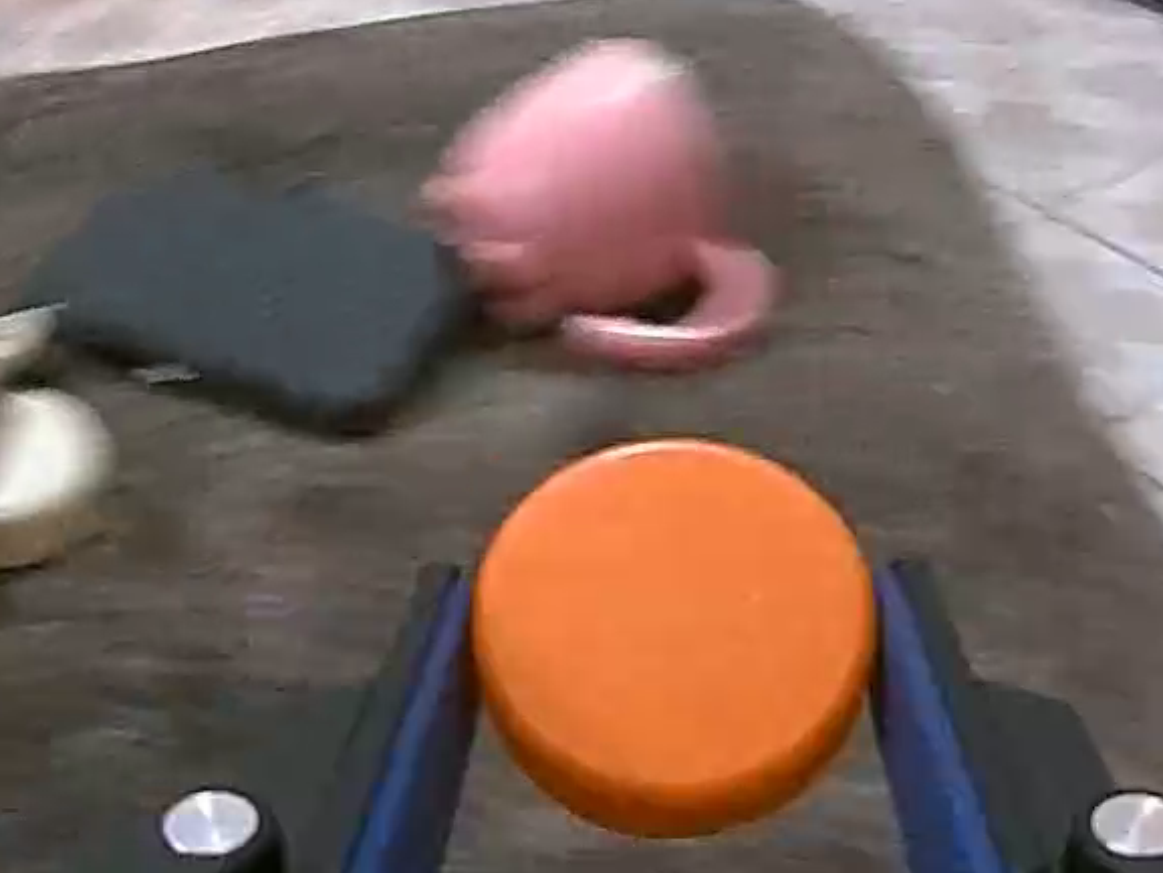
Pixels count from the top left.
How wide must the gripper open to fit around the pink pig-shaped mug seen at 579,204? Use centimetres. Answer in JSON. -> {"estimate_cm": 7.8}
